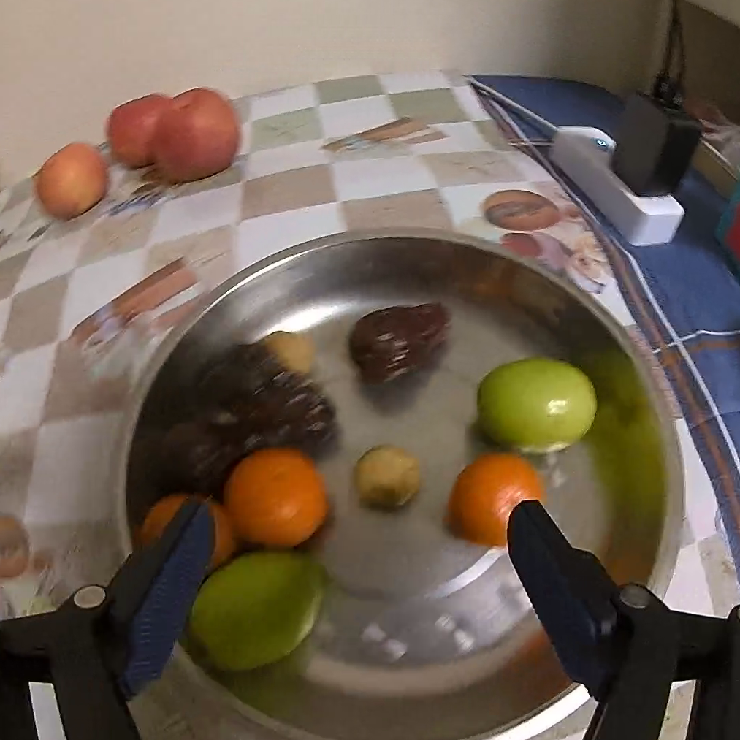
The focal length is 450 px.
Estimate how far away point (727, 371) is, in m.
0.189
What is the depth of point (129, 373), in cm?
22.9
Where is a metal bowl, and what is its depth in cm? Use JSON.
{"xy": [426, 662], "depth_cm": 14.7}
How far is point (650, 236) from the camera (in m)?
0.244
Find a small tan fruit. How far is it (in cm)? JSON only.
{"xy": [386, 477], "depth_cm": 16.8}
